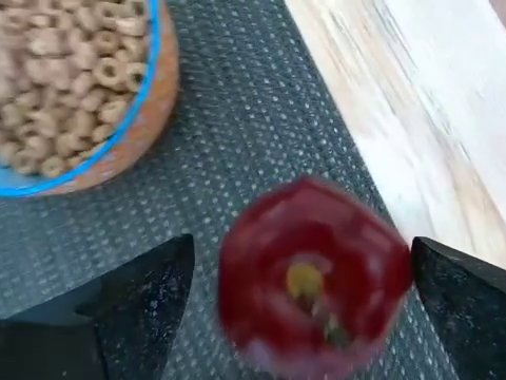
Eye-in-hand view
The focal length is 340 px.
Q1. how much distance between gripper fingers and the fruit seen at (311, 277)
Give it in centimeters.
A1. 1.3

